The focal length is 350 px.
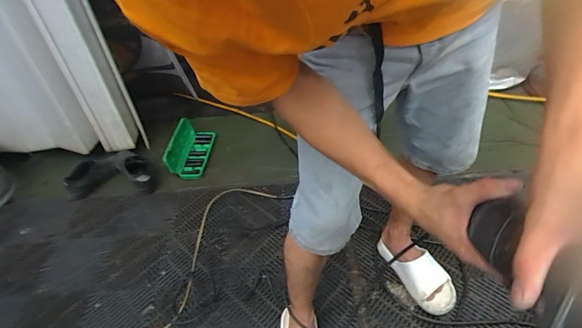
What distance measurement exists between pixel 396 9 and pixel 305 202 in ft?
1.13

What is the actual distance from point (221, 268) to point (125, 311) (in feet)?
0.95

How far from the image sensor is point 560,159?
0.771 ft

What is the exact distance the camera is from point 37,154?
1.68 metres

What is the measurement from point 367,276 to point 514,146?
931mm

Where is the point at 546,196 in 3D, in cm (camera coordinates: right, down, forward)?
(16.9, 2.2, 23.1)

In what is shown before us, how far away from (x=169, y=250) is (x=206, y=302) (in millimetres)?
249

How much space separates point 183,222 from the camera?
4.164 ft

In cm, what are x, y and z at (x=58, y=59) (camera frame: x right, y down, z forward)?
(-75.0, -33.7, 112.6)

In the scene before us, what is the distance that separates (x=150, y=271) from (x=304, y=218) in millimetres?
714

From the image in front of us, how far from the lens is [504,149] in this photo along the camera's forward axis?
149.1 cm

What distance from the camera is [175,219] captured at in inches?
50.92

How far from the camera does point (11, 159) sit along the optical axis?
5.265ft

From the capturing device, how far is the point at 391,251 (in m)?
1.07

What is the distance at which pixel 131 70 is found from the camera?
1727 mm

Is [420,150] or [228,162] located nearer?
[420,150]

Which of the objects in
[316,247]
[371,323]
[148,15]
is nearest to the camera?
[148,15]

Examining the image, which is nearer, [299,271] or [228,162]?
[299,271]

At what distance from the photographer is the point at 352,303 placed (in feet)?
3.29

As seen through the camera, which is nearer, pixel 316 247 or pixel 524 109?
pixel 316 247

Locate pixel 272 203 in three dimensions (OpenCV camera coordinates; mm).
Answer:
(-70, 146, 1303)

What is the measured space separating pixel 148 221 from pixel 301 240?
0.90 metres

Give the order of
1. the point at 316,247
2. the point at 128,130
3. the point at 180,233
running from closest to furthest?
the point at 316,247 < the point at 180,233 < the point at 128,130
